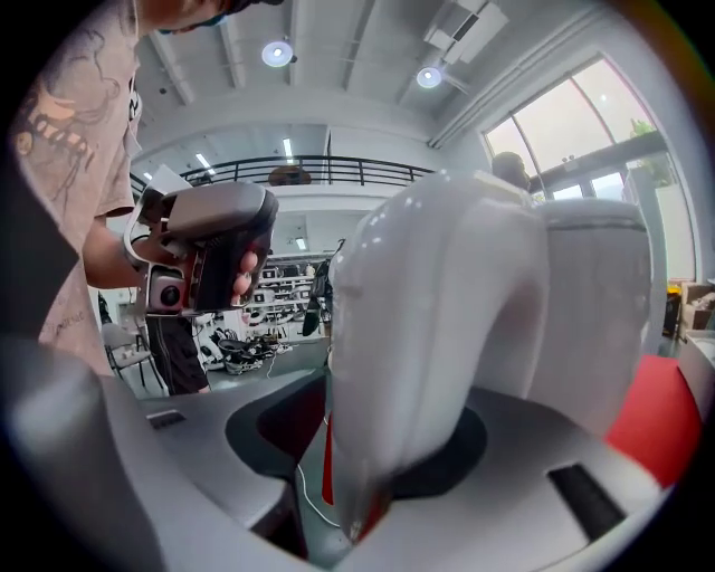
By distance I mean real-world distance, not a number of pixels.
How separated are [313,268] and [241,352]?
1516mm

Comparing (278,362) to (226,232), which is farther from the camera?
(278,362)

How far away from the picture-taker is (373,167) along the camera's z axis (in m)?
2.776

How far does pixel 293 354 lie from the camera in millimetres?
2025

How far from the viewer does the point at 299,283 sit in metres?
2.595

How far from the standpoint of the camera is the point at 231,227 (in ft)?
0.246

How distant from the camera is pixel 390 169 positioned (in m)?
2.834

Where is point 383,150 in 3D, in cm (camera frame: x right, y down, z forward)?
(52.3, -271.5, 285.1)

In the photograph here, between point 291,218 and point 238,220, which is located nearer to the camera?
point 238,220

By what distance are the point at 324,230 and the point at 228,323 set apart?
8.185 feet

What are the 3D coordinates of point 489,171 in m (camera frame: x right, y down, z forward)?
(2.489, -2.134, 2.326)

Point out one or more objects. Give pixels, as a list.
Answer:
- handle [431, 335]

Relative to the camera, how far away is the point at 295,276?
8.355 feet

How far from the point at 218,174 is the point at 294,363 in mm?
3465

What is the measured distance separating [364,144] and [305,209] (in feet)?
6.263

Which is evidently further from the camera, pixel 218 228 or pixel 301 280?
pixel 301 280

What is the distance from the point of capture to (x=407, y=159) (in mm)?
2935

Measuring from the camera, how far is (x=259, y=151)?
318.5 cm
